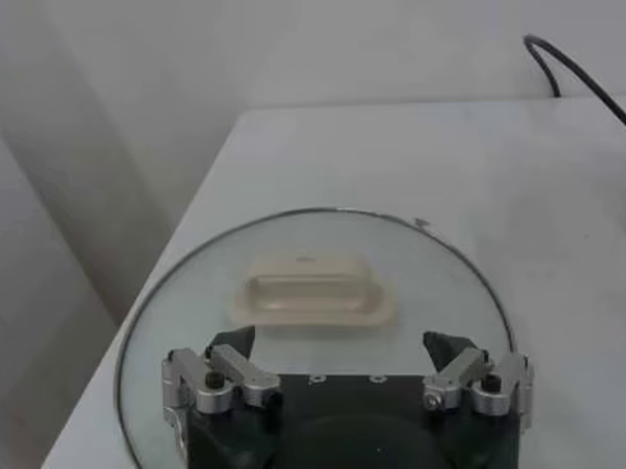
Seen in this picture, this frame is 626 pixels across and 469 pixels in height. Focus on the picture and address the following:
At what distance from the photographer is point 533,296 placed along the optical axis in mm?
322

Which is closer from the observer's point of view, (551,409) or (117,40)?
(551,409)

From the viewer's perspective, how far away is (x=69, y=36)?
58.2cm

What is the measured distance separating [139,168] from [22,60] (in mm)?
217

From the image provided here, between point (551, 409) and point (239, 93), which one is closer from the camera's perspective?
point (551, 409)

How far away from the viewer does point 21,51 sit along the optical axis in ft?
1.968

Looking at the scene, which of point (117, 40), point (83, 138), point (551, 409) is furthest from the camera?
point (83, 138)

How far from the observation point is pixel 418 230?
0.384 meters

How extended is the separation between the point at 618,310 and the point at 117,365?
369 millimetres

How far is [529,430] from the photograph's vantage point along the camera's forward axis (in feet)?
0.811

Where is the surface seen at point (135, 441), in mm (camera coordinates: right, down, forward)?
(-110, 128, 259)

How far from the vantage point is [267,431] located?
138mm

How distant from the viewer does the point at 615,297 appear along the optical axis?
31.3cm

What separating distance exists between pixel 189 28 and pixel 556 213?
50.2 centimetres

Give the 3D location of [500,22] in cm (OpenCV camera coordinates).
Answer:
(23.8, -26.9, 52.6)

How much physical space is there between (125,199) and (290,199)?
1.453ft

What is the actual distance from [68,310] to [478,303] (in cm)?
60.2

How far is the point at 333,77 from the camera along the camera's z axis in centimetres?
59.1

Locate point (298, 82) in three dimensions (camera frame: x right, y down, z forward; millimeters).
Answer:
(-20, -217, 599)

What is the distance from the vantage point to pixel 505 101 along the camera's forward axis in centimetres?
57.8

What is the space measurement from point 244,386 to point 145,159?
0.630 metres

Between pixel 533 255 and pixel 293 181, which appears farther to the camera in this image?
pixel 293 181

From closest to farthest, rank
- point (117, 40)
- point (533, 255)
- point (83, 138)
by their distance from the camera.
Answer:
point (533, 255), point (117, 40), point (83, 138)
